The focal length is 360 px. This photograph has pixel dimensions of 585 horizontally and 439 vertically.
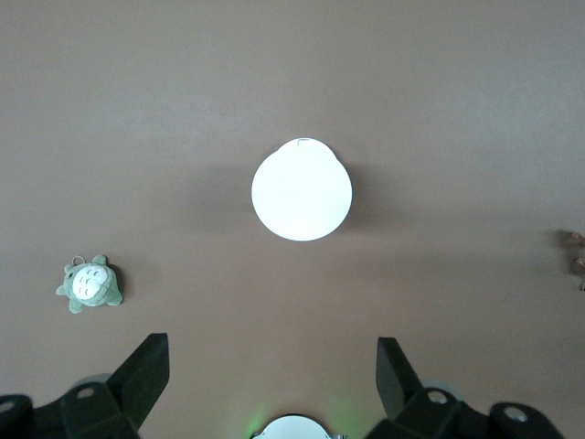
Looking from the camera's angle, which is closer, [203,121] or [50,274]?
[203,121]

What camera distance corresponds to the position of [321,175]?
0.415m

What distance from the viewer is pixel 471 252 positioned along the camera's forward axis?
63.2 centimetres

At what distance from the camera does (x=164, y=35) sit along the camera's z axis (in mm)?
593

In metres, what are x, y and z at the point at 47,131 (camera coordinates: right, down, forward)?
(-0.445, -0.165, 0.630)

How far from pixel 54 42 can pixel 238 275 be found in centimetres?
51.3

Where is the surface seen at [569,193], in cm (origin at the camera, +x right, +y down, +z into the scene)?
(47.2, -5.2, 60.6)

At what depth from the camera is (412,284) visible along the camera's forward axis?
647mm

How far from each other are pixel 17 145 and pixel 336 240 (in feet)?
1.976

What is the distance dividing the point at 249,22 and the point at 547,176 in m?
0.570

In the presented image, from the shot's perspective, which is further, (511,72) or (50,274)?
(50,274)

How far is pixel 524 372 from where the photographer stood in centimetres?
66.6

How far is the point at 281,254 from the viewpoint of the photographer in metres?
0.649

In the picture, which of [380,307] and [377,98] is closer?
[377,98]

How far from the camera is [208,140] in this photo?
62.0cm

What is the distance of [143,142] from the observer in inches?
24.63

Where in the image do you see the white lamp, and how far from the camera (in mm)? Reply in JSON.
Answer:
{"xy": [302, 189], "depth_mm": 412}

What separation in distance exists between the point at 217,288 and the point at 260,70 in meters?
0.396
